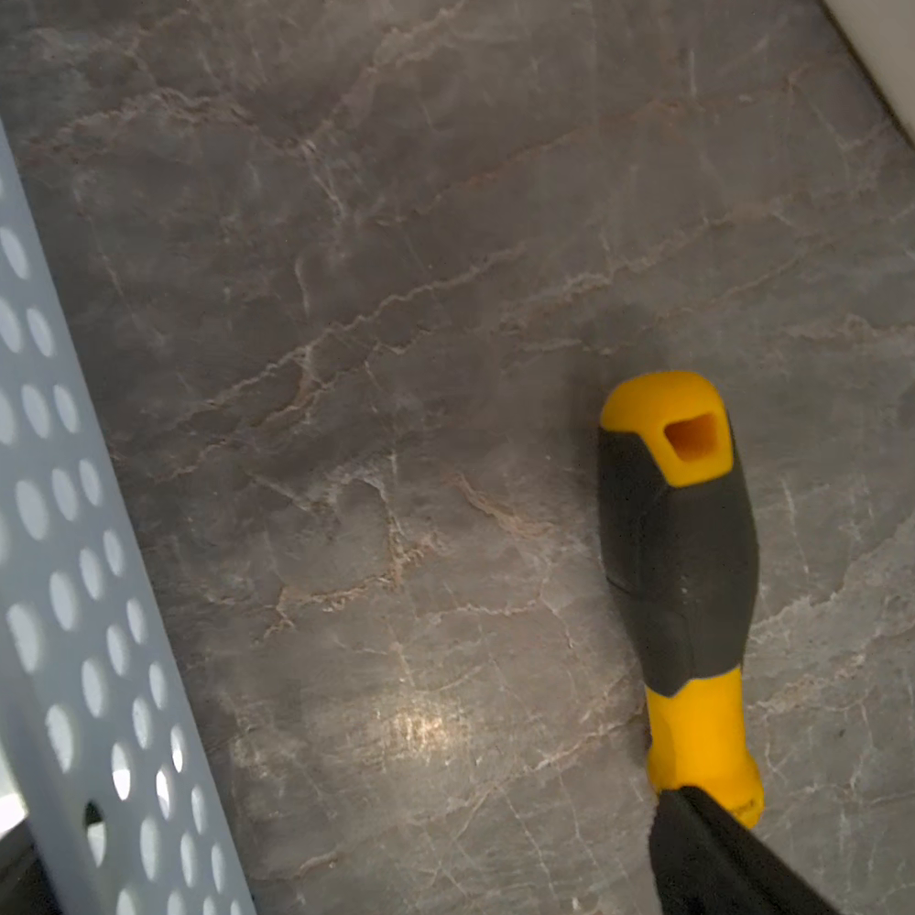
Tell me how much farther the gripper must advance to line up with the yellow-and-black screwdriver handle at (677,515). 0.054 m more.
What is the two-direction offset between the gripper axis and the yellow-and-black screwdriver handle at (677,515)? Move 0.066 m to the right and 0.025 m up.
